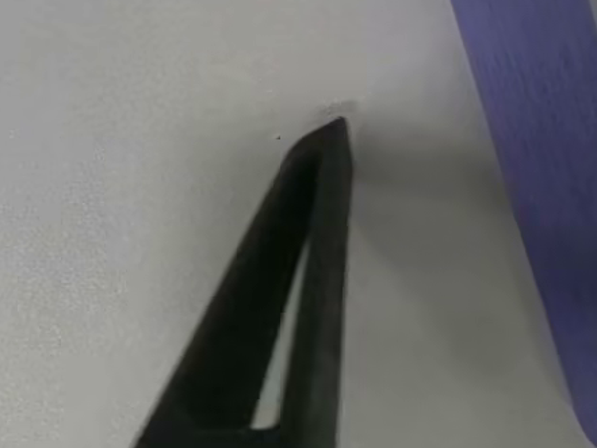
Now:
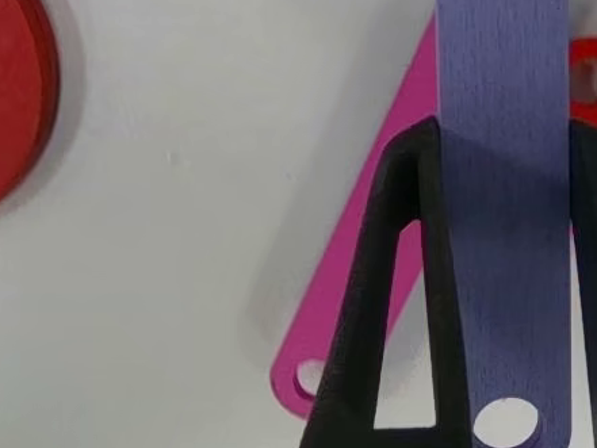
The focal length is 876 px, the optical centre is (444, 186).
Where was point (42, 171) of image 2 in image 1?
out of view
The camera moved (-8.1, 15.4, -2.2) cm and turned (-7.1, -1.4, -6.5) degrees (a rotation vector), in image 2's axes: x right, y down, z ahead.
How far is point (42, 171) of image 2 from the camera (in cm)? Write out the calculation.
In image 1: out of view, so can't triangulate
Depth ≈ 19.4 cm
